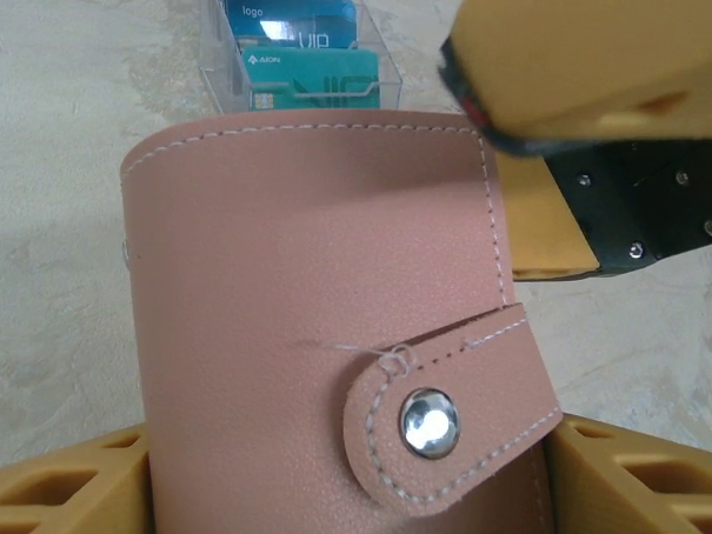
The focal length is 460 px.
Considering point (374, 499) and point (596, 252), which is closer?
point (374, 499)

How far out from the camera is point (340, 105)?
0.281 metres

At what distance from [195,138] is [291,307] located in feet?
0.102

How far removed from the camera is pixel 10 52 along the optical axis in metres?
0.260

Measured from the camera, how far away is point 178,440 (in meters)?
0.068

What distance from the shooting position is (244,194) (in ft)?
0.229

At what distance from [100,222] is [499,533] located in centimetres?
21.6

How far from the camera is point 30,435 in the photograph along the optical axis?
16.2 cm

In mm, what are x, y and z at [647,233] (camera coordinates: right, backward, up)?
(89, -140, 10)

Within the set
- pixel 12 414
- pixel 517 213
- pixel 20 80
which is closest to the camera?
pixel 517 213

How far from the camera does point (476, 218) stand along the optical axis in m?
0.076

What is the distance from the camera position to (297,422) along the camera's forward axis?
65mm

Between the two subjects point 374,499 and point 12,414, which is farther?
point 12,414

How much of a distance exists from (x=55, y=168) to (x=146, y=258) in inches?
7.87

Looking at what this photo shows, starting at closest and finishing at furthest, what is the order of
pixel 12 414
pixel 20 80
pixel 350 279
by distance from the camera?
pixel 350 279 → pixel 12 414 → pixel 20 80

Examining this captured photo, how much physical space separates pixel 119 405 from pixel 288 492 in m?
0.142

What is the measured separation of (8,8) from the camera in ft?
0.917

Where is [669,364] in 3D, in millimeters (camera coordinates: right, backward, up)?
(198, -290, -61)

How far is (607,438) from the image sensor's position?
7.8cm

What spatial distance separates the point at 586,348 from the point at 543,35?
270mm

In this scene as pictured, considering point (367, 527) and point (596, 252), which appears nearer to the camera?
point (367, 527)

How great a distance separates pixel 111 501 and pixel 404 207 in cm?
6.1

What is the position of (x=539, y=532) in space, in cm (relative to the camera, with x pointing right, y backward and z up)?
(3.0, -7.5, -4.4)
